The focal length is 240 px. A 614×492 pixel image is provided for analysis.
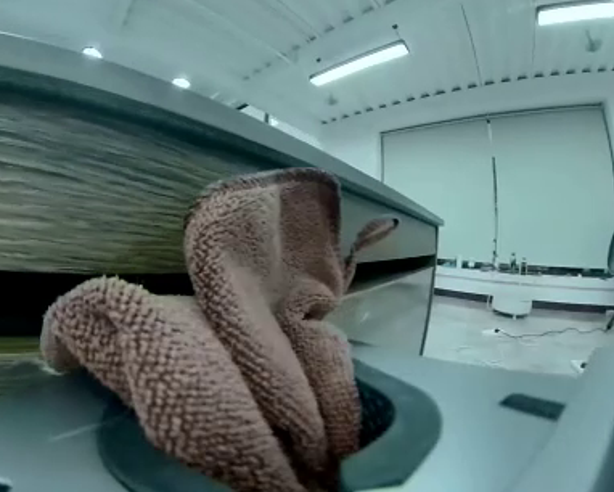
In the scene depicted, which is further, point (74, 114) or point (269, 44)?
point (269, 44)

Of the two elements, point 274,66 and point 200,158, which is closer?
point 200,158

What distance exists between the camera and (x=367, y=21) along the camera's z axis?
1.892 meters

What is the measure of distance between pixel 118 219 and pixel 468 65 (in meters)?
3.855

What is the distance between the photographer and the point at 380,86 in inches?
122.86

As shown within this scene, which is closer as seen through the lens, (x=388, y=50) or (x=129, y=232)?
(x=129, y=232)

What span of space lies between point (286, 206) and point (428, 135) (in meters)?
4.313

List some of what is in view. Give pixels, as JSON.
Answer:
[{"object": "bunched reddish-brown cloth", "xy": [240, 356]}]

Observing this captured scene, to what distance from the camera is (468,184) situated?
3222 millimetres

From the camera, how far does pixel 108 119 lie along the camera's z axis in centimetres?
5.3

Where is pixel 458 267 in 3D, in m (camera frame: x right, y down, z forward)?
(2.142, 0.337, 3.285)

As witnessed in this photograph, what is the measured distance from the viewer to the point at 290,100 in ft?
11.911

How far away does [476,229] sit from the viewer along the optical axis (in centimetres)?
317.3

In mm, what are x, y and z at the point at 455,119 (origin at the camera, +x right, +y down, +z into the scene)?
(2322, -1818, 3213)

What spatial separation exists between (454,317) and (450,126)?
2.786 meters

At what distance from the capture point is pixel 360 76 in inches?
115.07

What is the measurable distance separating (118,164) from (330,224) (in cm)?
8.2

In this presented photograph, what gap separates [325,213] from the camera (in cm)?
10.0
